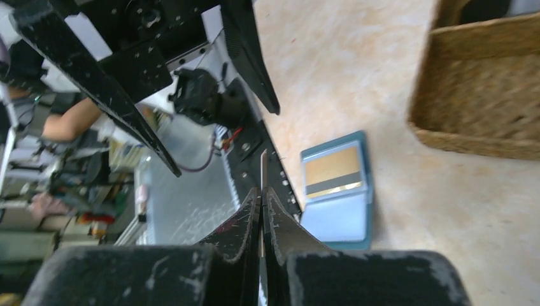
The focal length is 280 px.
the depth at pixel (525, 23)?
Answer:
roughly 8.6in
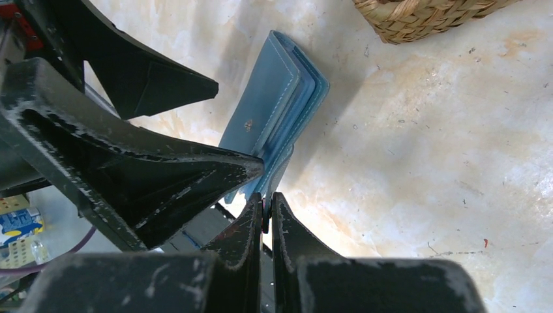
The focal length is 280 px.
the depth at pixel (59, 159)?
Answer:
roughly 3.5in
